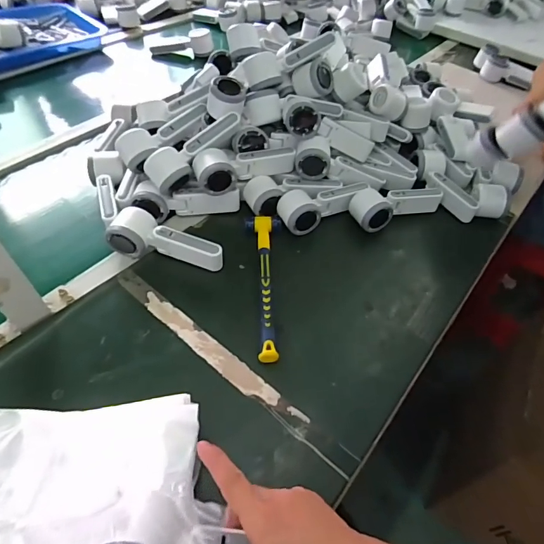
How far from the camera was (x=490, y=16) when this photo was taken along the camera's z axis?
1.19 meters

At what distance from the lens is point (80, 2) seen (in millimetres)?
1168

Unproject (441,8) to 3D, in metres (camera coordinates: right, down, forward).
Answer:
(0.536, -0.834, 1.177)

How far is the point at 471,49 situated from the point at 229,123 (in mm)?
877

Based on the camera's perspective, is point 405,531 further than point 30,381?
Yes

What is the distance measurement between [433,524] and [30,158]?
1.22 meters

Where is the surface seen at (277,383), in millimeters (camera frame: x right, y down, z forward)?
(8, 135, 504)

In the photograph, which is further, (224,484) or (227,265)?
(227,265)

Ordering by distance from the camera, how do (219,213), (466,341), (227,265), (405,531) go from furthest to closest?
(466,341)
(405,531)
(219,213)
(227,265)

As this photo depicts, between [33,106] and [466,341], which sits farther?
[466,341]

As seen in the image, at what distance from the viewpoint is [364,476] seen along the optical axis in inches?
39.72

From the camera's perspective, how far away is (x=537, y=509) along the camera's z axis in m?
0.71

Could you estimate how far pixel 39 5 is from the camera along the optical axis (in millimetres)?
1178

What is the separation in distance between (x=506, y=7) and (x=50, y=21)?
135.6 centimetres

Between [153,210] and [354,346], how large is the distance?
0.36 m

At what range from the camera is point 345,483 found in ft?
1.43

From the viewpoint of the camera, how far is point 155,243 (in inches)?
23.36

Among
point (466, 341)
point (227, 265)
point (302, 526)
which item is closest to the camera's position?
point (302, 526)

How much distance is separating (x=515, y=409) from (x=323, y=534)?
59.3cm

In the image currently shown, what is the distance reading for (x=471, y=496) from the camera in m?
1.01

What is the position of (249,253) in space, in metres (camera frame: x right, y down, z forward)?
(-0.033, -0.029, 0.611)

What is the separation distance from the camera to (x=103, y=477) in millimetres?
391

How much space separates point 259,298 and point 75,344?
23.0 centimetres
